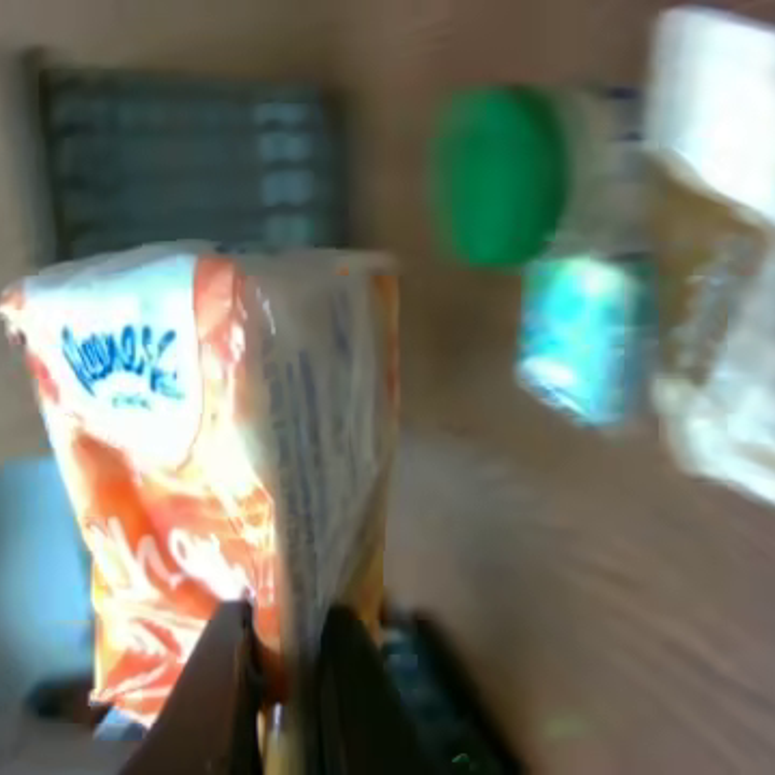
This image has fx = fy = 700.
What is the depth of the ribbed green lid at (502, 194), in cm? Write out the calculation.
Real span ≈ 6.1 cm
Edges: (502, 87), (502, 265)
Span in pixels = 265 - 87 = 178 px
Distance = focal length * real span / span in pixels = 700 * 6.1 / 178 = 24.0 cm
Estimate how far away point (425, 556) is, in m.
0.534
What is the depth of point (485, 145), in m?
0.244
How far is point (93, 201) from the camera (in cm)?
53.6
